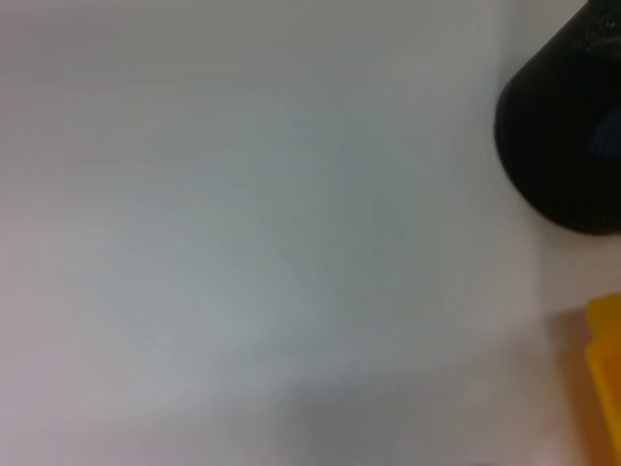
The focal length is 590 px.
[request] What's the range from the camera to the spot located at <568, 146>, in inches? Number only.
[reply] 7.9
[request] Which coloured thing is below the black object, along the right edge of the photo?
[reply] A yellow-orange object
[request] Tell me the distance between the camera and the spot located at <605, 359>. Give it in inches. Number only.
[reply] 7.3
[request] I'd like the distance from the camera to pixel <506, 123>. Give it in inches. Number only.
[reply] 9.2
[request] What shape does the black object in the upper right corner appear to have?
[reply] Roughly cylindrical, with a rounded end
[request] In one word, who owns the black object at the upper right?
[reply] Unknown
